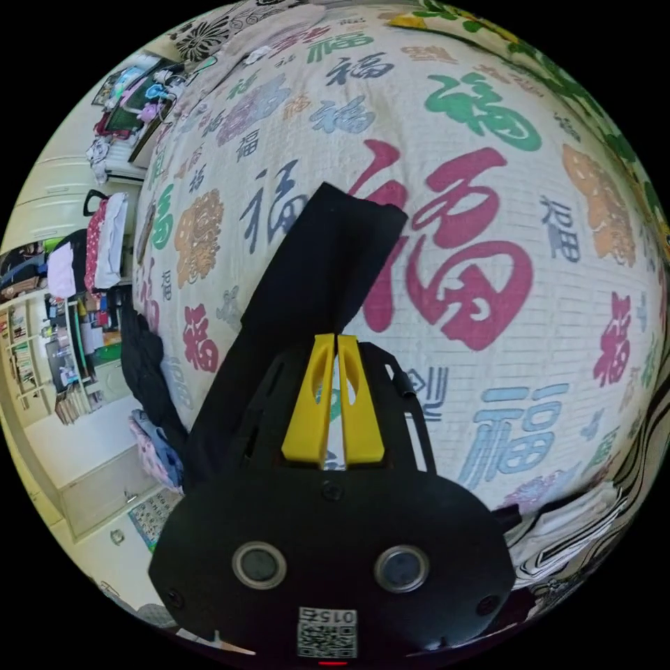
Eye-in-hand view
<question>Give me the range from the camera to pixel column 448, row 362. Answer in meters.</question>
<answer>~0.165 m</answer>
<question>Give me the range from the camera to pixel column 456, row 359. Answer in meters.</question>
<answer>~0.162 m</answer>
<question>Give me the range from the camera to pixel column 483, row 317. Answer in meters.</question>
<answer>~0.145 m</answer>
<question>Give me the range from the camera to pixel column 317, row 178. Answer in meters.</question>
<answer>~0.168 m</answer>
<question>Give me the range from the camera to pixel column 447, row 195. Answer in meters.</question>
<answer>~0.130 m</answer>
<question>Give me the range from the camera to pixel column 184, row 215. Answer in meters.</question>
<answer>~0.268 m</answer>
